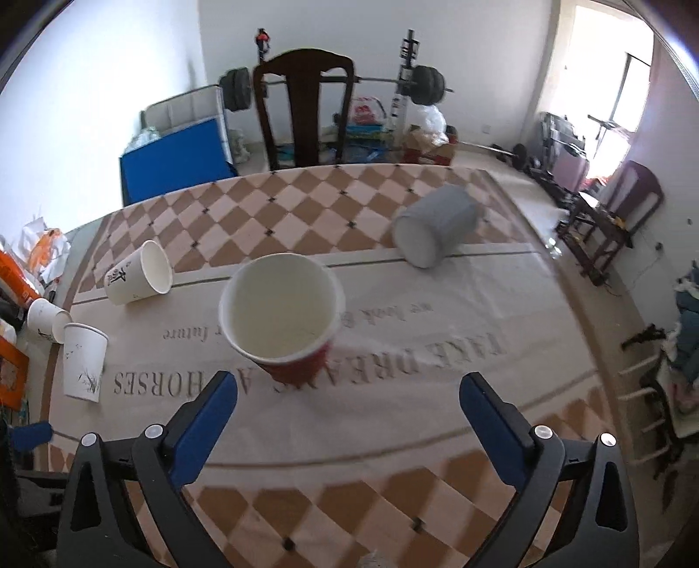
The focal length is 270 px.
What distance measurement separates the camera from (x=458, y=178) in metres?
0.49

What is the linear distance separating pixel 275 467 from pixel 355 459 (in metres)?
0.07

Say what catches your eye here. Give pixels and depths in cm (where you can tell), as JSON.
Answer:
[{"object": "grey cup", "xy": [437, 230], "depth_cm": 28.5}, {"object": "red cup", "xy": [284, 319]}, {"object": "tabletop", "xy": [393, 415], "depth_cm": 24.2}]

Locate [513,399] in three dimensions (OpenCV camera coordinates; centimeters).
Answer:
(18.9, 11.6, 24.8)

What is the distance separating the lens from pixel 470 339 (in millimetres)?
290

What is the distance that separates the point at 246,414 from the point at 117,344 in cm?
21.7

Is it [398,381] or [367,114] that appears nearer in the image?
[398,381]

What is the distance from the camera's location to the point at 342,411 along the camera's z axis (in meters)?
0.24

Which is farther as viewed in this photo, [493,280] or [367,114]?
[367,114]

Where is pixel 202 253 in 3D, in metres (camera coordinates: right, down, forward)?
(-0.212, -0.064, 0.350)

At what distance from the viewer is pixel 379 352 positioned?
279mm

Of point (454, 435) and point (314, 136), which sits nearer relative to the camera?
point (454, 435)

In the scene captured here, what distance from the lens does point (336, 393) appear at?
25.3 centimetres

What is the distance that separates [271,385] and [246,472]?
9.4 cm

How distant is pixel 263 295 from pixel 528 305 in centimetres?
34.3

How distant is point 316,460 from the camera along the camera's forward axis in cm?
21.5

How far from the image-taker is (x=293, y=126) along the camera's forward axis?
94.9 cm

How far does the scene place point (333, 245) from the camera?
362 millimetres
